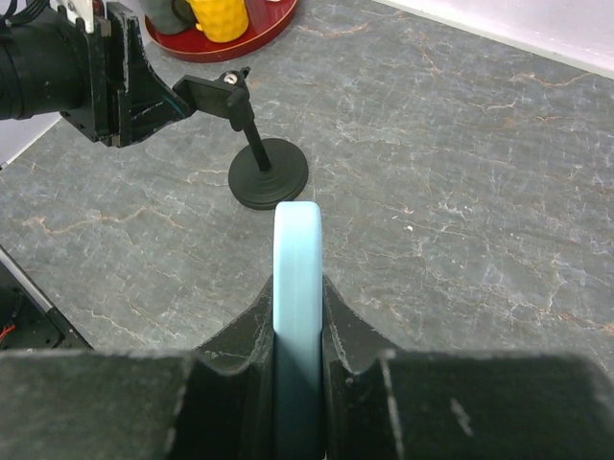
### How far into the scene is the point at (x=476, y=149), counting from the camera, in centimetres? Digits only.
49.7

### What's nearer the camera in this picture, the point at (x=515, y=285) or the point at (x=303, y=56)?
point at (x=515, y=285)

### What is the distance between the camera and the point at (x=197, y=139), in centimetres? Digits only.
58.1

